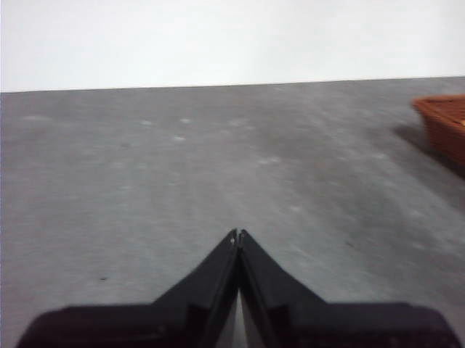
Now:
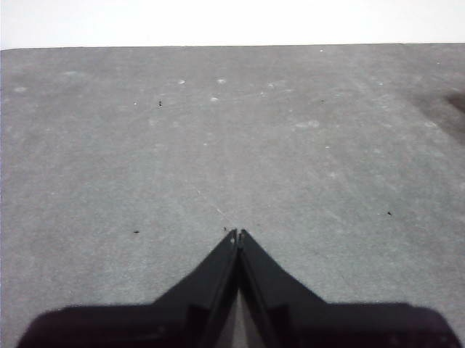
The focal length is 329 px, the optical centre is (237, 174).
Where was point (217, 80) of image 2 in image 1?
[181, 120]
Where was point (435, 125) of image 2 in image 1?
[385, 157]
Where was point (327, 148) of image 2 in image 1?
[288, 183]
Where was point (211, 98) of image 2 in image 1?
[176, 138]
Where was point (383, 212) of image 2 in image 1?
[343, 243]
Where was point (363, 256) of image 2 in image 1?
[327, 287]
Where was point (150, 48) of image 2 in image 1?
[114, 90]
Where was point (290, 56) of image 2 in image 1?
[251, 95]
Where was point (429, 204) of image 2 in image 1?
[383, 232]
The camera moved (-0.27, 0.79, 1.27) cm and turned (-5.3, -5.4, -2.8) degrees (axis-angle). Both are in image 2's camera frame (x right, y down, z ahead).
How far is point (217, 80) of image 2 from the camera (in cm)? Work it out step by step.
In image 1: (181, 120)
Lens distortion: small
Corrected for the turn = (181, 120) rotated by (5.3, 5.4, 2.8) degrees = (215, 87)
Disparity in y = 87 − 80 = 7 px, too small to triangulate
Depth ≈ 54.2 cm
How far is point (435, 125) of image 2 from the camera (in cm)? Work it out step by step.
In image 1: (385, 157)
Lens distortion: small
Corrected for the turn = (385, 157) rotated by (5.3, 5.4, 2.8) degrees = (427, 133)
Disparity in x = 427 − 435 = -8 px, too small to triangulate
Depth ≈ 43.2 cm
